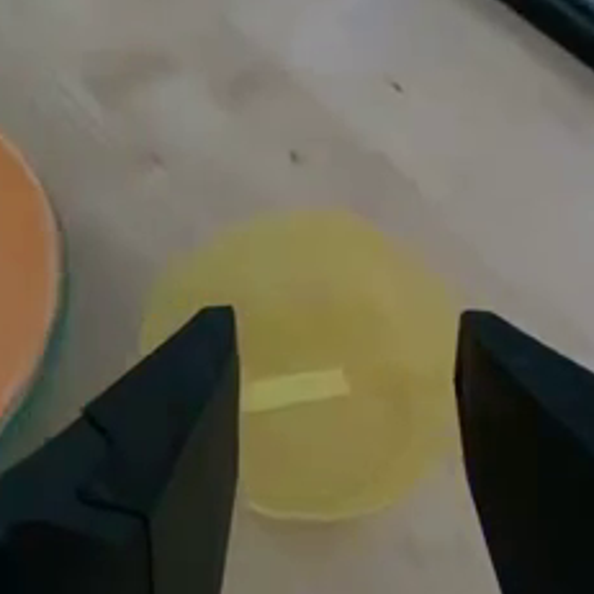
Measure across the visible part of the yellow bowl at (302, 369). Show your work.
Physical size: about 13.3 cm
Opposite edges: (230, 226), (410, 489)
Apparent size = sqrt((410 - 230)^2 + (489 - 226)^2) = 319 px
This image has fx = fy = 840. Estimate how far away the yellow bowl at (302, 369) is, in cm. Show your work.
Distance from the camera = focal length * physical size / apparent size = 840 * 13.3 / 319 = 35.0 cm
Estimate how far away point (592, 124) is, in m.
0.423
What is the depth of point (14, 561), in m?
0.039
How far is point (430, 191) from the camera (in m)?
0.397
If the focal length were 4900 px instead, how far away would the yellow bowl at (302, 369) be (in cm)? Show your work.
Distance from the camera = focal length * physical size / apparent size = 4900 * 13.3 / 319 = 204.3 cm
